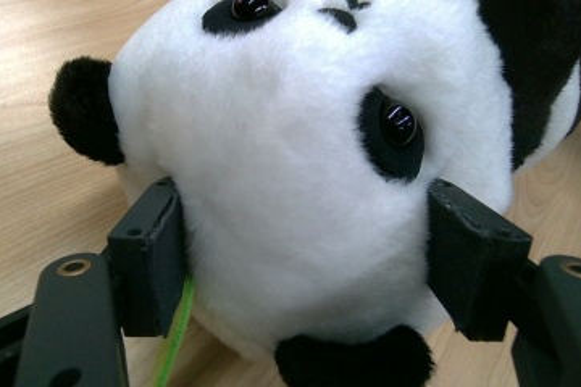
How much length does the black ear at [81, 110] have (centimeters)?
Roughly 2.6 cm.
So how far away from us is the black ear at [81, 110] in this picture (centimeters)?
Roughly 9.2 cm.
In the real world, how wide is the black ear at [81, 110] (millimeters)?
Roughly 17 mm.
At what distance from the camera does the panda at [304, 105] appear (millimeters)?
Roughly 67 mm.
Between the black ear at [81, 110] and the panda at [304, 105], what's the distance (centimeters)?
Roughly 6.1 cm.
